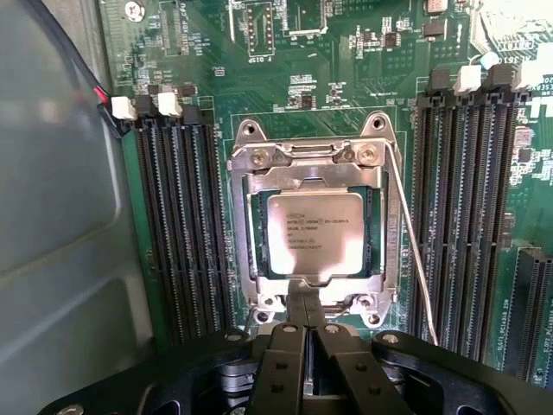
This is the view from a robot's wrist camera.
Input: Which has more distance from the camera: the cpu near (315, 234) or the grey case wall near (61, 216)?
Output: cpu
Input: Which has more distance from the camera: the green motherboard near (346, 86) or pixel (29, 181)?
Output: green motherboard near (346, 86)
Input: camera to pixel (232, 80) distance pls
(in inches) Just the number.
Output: 5.8
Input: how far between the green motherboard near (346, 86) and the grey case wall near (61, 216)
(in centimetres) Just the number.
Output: 12.4
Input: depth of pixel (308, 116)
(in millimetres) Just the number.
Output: 147
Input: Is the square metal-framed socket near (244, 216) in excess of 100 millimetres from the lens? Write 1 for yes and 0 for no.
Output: 1
